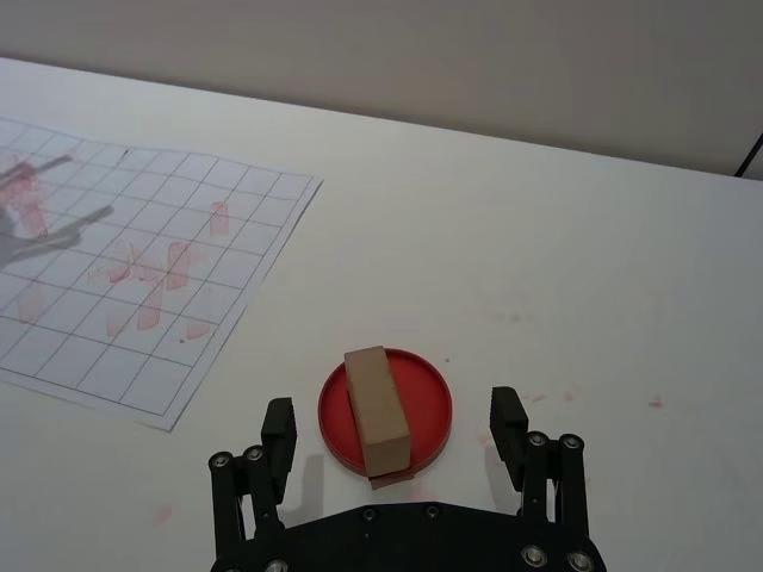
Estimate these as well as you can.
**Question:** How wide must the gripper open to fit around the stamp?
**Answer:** 0.020m.

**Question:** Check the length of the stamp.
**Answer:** 0.054m.

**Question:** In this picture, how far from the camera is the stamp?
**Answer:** 0.197m.

